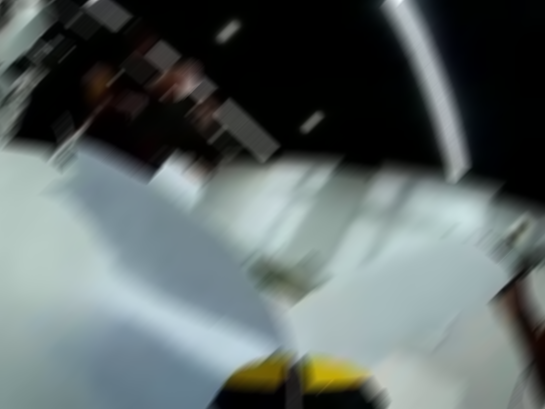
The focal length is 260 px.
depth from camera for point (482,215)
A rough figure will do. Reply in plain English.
The range from the camera to point (482,215) is 2.1 metres.
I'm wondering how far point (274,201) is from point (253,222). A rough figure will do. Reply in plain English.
distance from point (253,222) to point (274,201) is roughly 0.5 metres
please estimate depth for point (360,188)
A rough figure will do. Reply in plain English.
The range from the camera to point (360,188) is 3.4 metres.
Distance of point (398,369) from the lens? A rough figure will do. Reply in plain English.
Point (398,369) has a depth from the camera of 0.8 metres.
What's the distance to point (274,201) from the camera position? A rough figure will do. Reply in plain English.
Measured from the camera, point (274,201) is 4.4 metres away.
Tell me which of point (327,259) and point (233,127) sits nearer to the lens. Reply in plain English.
Of point (327,259) and point (233,127), nearest the camera position is point (327,259).
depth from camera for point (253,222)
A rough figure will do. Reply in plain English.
Looking through the camera, point (253,222) is about 4.4 metres away.
